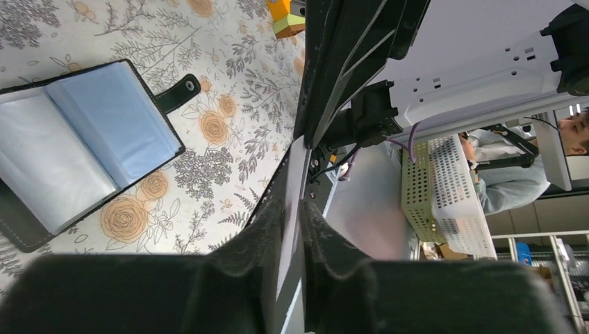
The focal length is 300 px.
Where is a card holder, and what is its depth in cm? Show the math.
Pixel: (87, 128)
Endpoints: (78, 72), (109, 199)
Span in pixels = √((109 − 78)² + (199 − 72)²) = 131 px
Real span ≈ 10.7 cm
Distance from the camera = focal length × real span ÷ span in pixels = 300 × 10.7 ÷ 131 = 24.5 cm
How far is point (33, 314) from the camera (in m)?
0.029
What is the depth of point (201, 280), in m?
0.035
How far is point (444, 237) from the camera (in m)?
0.828
